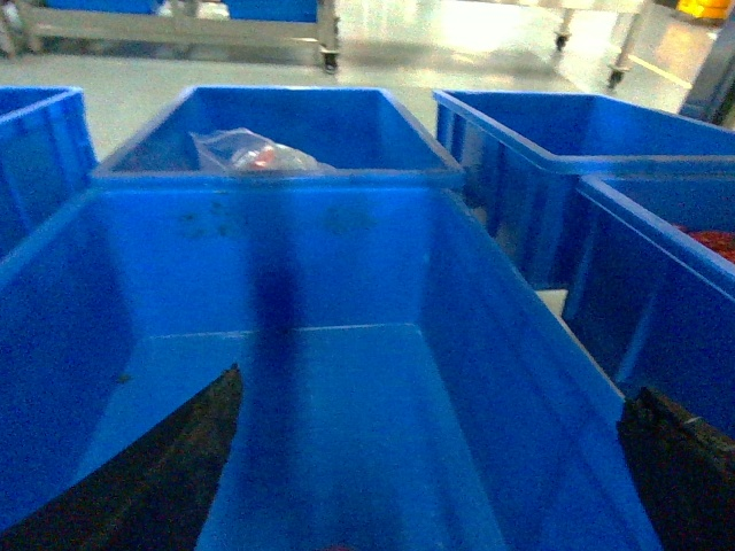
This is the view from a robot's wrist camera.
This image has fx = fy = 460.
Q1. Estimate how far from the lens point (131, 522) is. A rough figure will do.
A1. 0.06 m.

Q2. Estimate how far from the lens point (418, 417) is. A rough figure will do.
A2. 0.40 m.

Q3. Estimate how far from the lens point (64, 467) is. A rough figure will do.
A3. 0.32 m.

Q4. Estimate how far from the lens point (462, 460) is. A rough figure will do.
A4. 0.36 m.

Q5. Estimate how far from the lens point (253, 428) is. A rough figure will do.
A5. 0.38 m.

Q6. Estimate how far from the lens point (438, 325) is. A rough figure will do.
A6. 0.44 m.

